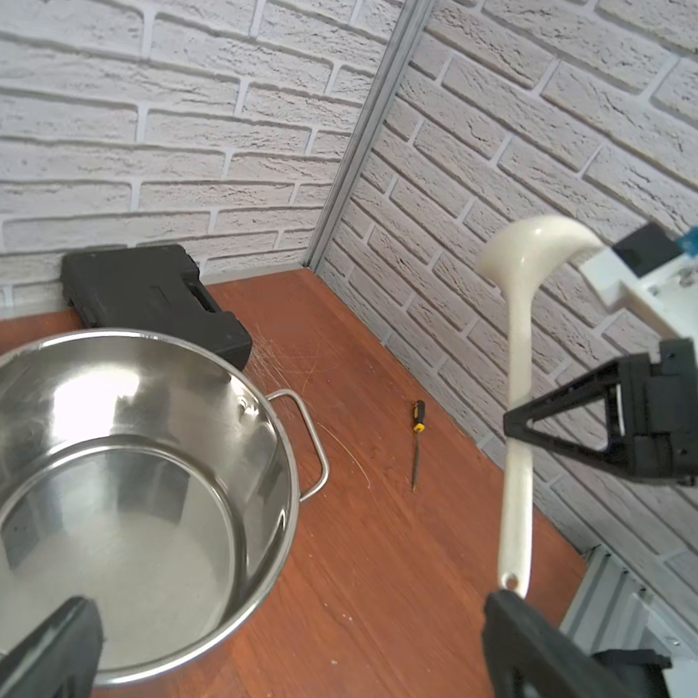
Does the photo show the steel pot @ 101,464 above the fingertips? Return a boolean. True
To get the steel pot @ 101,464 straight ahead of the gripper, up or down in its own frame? down
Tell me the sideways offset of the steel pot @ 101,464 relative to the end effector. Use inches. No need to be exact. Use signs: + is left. 8
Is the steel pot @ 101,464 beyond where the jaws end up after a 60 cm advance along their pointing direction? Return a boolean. False
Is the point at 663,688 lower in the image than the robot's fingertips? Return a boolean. True
